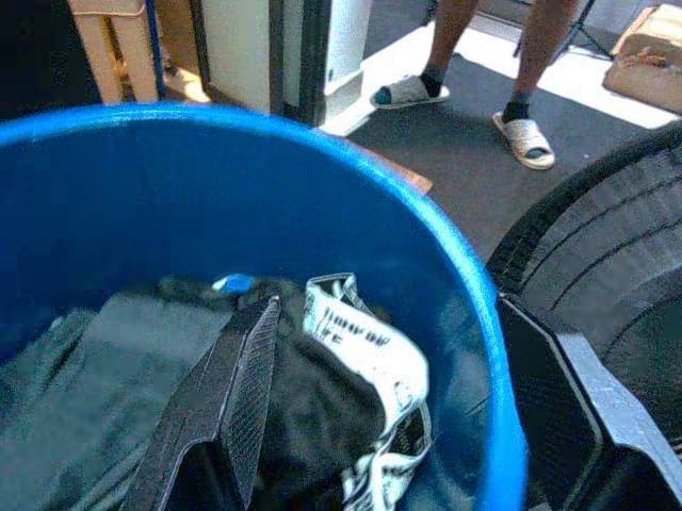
In terms of distance from the camera, does point (493, 145) exceed point (283, 300)?
Answer:
Yes.
depth of point (257, 187)
[centimeters]
Answer:
29.3 cm.
Next: point (179, 449) or point (475, 264), which is closer to the camera?
Answer:
Point (179, 449).
